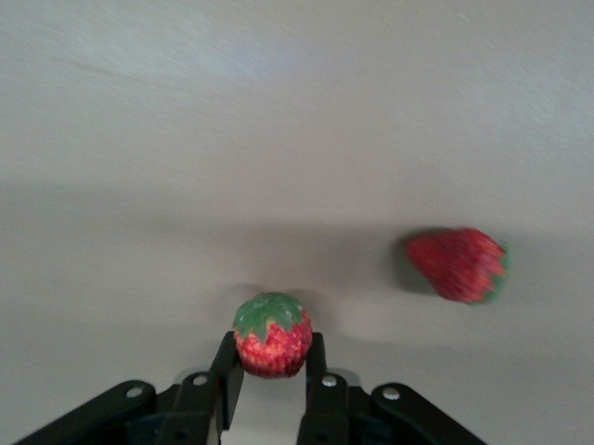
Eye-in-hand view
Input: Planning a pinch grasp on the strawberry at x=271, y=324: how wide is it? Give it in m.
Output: 0.029 m.
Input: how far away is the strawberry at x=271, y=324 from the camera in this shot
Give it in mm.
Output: 131 mm.
